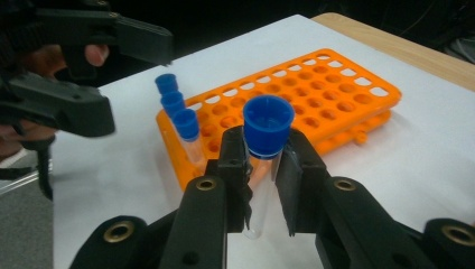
### Please state where the blue-capped tube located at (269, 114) is relative to the camera as three numbers (x, y, z) in m, using axes x right, y down, z forward.
(0.009, -0.006, 0.071)

